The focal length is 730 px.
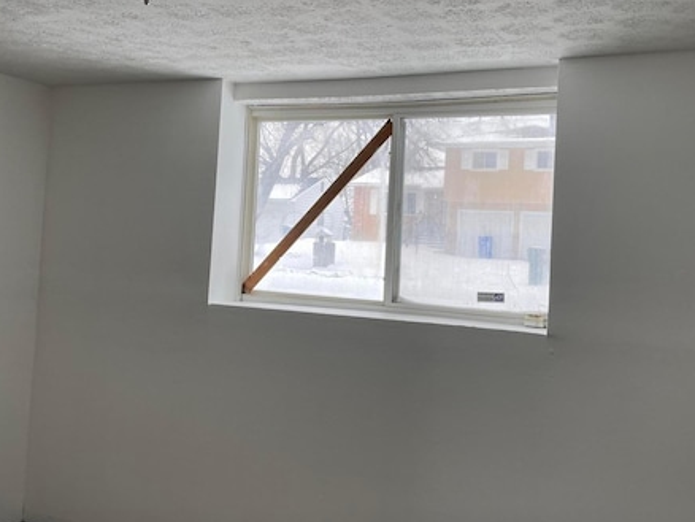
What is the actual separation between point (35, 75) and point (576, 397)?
9.44 feet

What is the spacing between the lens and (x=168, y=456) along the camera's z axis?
3480 mm

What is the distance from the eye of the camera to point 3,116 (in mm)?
3563

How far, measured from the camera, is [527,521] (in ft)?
9.21

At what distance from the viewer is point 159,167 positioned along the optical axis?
352 centimetres

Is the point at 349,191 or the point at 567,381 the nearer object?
the point at 567,381

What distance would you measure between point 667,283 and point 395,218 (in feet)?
3.92

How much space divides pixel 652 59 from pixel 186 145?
208 cm

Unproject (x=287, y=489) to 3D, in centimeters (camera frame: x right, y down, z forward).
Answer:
(-26, 99, 323)

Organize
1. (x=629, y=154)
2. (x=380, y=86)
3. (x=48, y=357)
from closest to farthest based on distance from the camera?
(x=629, y=154) < (x=380, y=86) < (x=48, y=357)

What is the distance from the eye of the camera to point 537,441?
110 inches

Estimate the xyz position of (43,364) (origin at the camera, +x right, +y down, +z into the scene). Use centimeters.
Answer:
(-157, 53, 380)

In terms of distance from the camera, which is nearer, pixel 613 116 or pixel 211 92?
pixel 613 116

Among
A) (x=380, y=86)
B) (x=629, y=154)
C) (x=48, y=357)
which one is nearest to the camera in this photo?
(x=629, y=154)

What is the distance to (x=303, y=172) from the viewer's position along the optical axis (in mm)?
3536

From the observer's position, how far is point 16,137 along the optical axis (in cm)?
364

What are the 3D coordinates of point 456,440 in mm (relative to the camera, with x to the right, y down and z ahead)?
(433, 712, 2932)

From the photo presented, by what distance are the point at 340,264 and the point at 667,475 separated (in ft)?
5.30

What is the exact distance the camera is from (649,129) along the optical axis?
2.60 meters

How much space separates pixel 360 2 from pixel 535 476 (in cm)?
184

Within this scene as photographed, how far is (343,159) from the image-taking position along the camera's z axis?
11.3 ft

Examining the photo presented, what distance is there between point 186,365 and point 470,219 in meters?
1.48

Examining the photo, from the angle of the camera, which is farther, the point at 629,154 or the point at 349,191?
the point at 349,191
